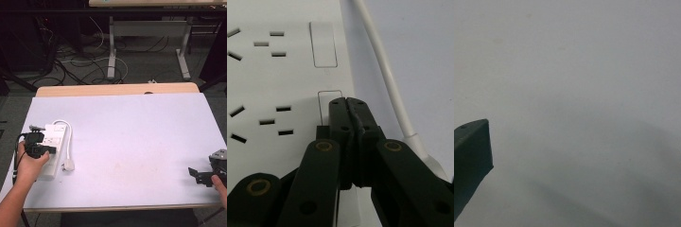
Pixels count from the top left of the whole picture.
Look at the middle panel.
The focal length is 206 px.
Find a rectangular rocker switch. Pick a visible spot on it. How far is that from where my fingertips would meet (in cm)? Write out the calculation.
Where the fingertips would meet: pixel (350, 117), depth: about 11.2 cm
Rectangular rocker switch: pixel (323, 43), depth: about 12.3 cm
Forward = object depth - fingertip depth = 12.3 - 11.2 = 1.1 cm
Right of the fingertips: about -1.5 cm
Down from the fingertips: about -4.4 cm
Distance = sqrt(forward^2 + right^2 + down^2) = sqrt(1.1^2 + (-1.5)^2 + (-4.4)^2) = 4.8 cm
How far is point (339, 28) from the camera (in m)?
0.128
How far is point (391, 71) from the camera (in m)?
0.133
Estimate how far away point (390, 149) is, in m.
0.072
